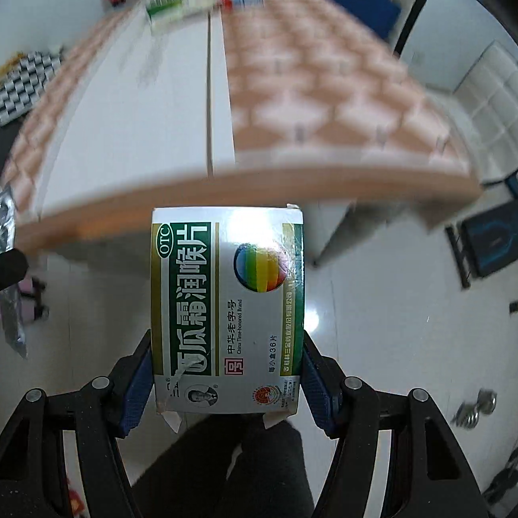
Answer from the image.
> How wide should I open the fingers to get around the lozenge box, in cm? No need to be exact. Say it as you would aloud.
six centimetres
